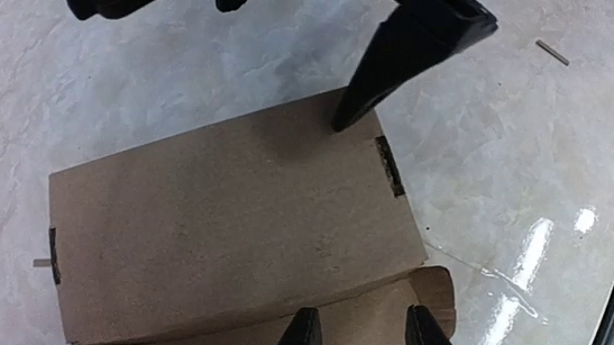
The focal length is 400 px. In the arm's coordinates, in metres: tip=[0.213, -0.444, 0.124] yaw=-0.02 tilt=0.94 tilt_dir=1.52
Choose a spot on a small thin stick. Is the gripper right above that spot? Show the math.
Small thin stick: at (539, 41)
Spot straight below the gripper: (355, 320)
Error right in the picture: about 0.147 m
Error up in the picture: about 0.189 m
Picture right, in the arm's axes = (cos(yaw), sin(yaw)) = (cos(-0.02), sin(-0.02)) = (1.000, -0.020)
Picture up, in the arm's axes = (-sin(yaw), cos(yaw)) = (0.020, 1.000)
Move = error right * picture right + error up * picture up = 0.147 * (1.000, -0.020) + 0.189 * (0.020, 1.000) = (0.151, 0.186) m
Target = tip + move = (0.213, -0.444) + (0.151, 0.186) = (0.364, -0.258) m
Distance to move = sqrt(0.151^2 + 0.186^2) = 0.240 m
Lined up (within 0.02 m)? 0.240 >= 0.02, so no
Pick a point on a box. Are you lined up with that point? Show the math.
Box: at (194, 237)
Spot straight below the gripper: (355, 320)
Error right in the picture: about -0.072 m
Error up in the picture: about 0.034 m
Picture right, in the arm's axes = (cos(yaw), sin(yaw)) = (cos(-0.02), sin(-0.02)) = (1.000, -0.020)
Picture up, in the arm's axes = (-sin(yaw), cos(yaw)) = (0.020, 1.000)
Move = error right * picture right + error up * picture up = -0.072 * (1.000, -0.020) + 0.034 * (0.020, 1.000) = (-0.071, 0.035) m
Target = tip + move = (0.213, -0.444) + (-0.071, 0.035) = (0.142, -0.409) m
Distance to move = sqrt((-0.071)^2 + 0.035^2) = 0.079 m
Lined up (within 0.02 m)? 0.079 >= 0.02, so no
